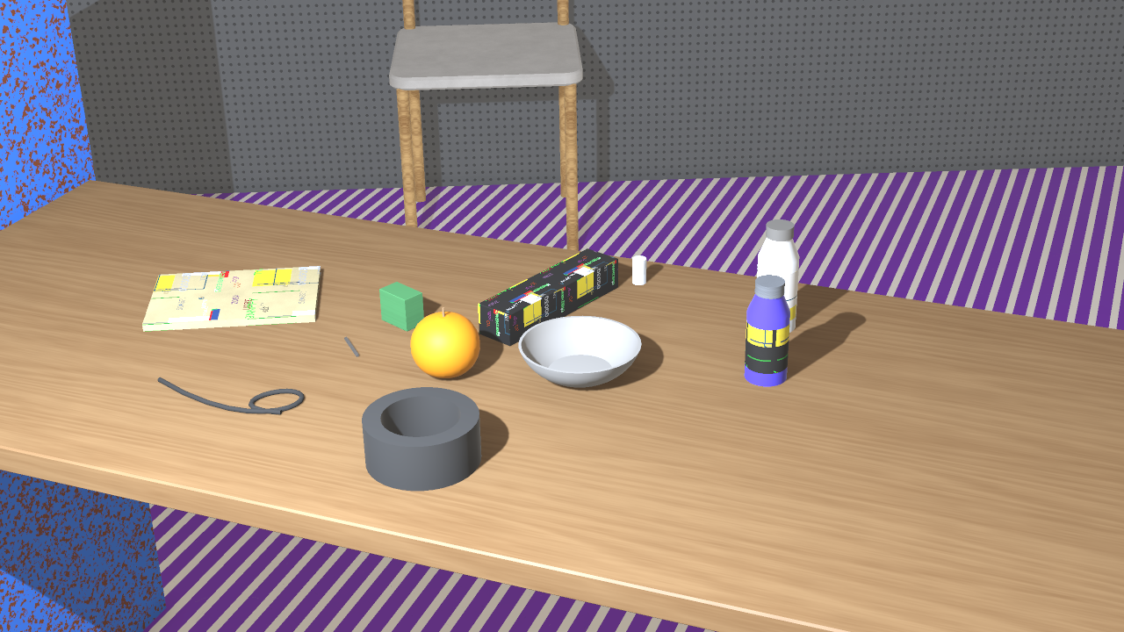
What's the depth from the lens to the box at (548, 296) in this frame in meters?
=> 1.71
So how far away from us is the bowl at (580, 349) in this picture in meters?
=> 1.66
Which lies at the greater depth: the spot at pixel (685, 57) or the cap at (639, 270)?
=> spot at pixel (685, 57)
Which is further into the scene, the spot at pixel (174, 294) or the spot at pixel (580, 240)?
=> spot at pixel (580, 240)
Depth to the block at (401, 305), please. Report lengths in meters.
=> 1.71
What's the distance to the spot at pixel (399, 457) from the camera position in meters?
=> 1.41
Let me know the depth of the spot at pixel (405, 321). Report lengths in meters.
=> 1.71
